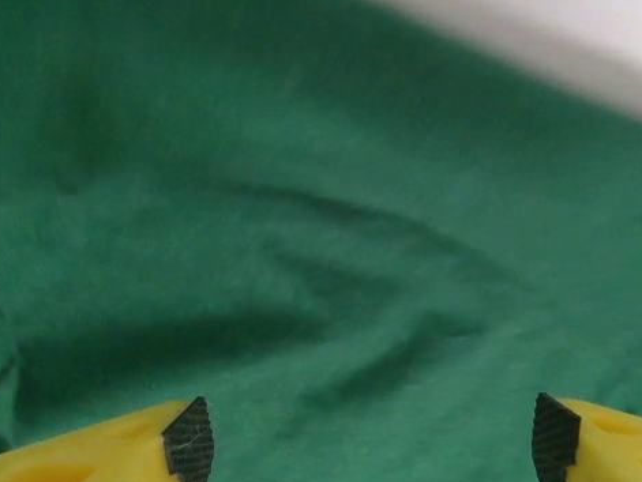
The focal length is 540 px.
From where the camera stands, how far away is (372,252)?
0.14m

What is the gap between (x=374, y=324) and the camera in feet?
0.49

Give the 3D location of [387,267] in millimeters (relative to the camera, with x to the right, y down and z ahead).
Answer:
(18, 7, 143)

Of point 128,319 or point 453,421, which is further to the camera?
point 453,421

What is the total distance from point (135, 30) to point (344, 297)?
8.1cm

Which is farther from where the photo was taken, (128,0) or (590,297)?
(590,297)

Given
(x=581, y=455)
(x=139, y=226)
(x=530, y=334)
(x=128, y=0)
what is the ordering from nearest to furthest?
(x=581, y=455), (x=128, y=0), (x=139, y=226), (x=530, y=334)

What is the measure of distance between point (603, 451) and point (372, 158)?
0.274ft

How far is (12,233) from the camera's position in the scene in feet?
0.44

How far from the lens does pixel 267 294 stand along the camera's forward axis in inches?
5.66

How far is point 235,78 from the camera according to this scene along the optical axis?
12.1 cm

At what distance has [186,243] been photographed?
13.7cm

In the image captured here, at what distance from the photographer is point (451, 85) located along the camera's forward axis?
0.13 metres

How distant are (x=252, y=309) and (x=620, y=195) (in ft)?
0.34

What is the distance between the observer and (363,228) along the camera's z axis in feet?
0.45

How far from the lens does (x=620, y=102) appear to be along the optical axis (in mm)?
133

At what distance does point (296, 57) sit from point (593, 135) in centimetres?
7.9

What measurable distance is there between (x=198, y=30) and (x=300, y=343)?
0.09m

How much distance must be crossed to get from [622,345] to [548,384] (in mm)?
27

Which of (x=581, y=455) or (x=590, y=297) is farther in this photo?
(x=590, y=297)

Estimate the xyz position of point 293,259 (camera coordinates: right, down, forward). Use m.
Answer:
(-0.007, 0.005, 0.140)

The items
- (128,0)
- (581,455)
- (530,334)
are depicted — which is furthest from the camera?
(530,334)

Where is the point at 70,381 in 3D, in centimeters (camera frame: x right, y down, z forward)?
(-7.0, 3.9, 15.5)
